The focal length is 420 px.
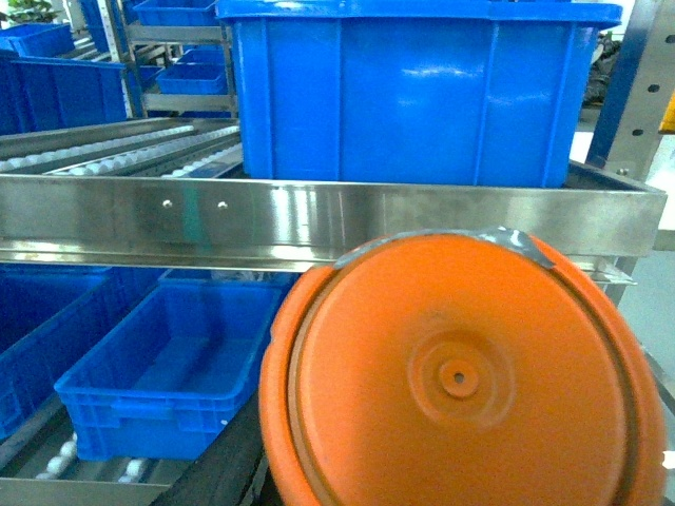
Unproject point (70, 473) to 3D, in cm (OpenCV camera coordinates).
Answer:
(-49.8, 38.3, 76.0)

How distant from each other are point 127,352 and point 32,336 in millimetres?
178

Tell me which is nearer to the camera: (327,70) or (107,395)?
(327,70)

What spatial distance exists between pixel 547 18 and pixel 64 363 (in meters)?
1.091

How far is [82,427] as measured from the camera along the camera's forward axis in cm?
74.1

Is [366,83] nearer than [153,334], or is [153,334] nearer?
[366,83]

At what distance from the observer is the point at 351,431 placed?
74 mm

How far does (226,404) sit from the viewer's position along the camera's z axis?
0.709m

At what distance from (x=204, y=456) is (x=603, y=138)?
609 millimetres

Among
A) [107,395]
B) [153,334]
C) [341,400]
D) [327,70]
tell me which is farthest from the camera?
[153,334]

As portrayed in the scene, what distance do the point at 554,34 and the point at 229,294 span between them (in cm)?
91.5

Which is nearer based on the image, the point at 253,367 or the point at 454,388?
the point at 454,388

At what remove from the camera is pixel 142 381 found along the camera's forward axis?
3.144 feet

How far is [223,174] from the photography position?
0.458 m

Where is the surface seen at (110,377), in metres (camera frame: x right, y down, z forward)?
(-0.473, 0.233, 0.846)

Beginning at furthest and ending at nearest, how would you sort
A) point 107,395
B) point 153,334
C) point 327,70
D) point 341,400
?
point 153,334 → point 107,395 → point 327,70 → point 341,400

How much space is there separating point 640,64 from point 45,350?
3.691ft

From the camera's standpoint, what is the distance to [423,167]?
1.362ft

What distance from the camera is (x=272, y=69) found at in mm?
385

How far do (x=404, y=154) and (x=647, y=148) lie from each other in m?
0.332

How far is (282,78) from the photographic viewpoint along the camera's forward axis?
388 mm

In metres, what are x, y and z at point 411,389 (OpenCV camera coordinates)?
(0.012, 0.024, 0.079)

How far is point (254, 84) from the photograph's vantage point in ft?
1.284
